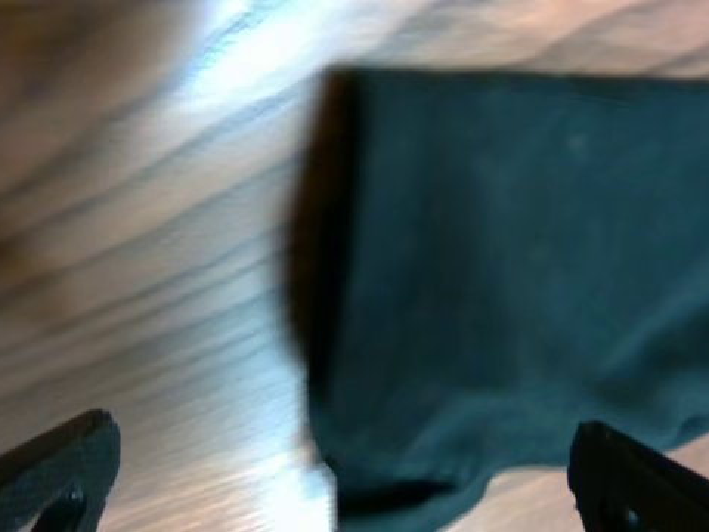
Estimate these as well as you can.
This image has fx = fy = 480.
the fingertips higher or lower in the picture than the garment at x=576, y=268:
lower
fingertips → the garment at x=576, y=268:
10.5 centimetres
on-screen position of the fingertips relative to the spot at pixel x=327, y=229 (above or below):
below
